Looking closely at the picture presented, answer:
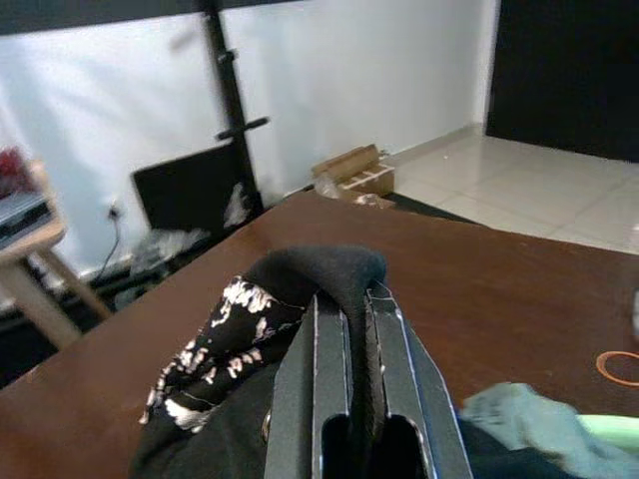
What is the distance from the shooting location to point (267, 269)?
123mm

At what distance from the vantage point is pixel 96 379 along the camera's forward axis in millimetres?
421

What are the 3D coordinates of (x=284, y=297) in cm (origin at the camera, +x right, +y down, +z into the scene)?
(-1.3, 1.8, 12.3)

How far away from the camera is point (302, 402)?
0.226 feet

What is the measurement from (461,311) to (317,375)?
1.345 ft

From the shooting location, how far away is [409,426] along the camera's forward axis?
0.213 feet

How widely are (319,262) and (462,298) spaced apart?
403 millimetres

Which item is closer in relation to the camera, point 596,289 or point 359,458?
point 359,458

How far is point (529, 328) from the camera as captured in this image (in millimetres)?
414

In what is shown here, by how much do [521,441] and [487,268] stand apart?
309mm

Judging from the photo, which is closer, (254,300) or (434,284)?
(254,300)

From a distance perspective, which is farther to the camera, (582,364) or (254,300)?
(582,364)

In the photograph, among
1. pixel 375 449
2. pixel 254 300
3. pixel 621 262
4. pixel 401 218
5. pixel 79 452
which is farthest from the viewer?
pixel 401 218

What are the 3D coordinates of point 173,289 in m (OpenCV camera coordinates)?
(-0.207, 0.069, 0.551)

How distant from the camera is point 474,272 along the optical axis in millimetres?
506

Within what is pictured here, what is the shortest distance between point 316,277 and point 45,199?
971 millimetres

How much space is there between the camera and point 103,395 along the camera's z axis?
0.402m

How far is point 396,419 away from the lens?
0.218 ft

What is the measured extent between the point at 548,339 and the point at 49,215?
933mm

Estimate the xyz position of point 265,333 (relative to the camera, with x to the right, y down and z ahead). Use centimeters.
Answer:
(-2.0, 3.1, 13.2)

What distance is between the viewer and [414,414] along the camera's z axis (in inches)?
2.60

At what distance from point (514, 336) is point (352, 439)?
0.389m

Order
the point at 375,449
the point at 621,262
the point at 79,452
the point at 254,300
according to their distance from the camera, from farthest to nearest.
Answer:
1. the point at 621,262
2. the point at 79,452
3. the point at 254,300
4. the point at 375,449
